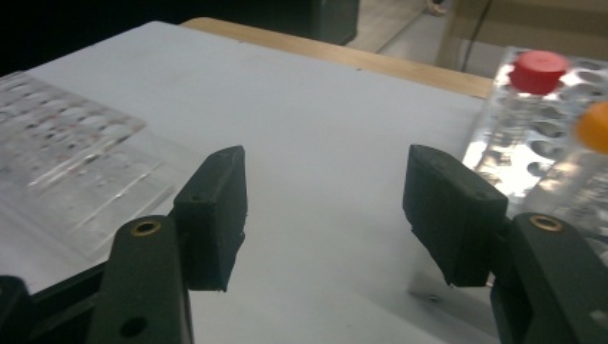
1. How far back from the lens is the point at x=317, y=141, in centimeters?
31.0 cm
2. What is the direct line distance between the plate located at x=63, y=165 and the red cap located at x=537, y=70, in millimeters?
254 mm
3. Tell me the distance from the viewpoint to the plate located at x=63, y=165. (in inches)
7.3 in
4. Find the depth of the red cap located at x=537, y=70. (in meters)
0.133 m
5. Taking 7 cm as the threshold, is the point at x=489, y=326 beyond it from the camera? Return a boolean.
true
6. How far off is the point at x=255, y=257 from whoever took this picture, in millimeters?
219 mm
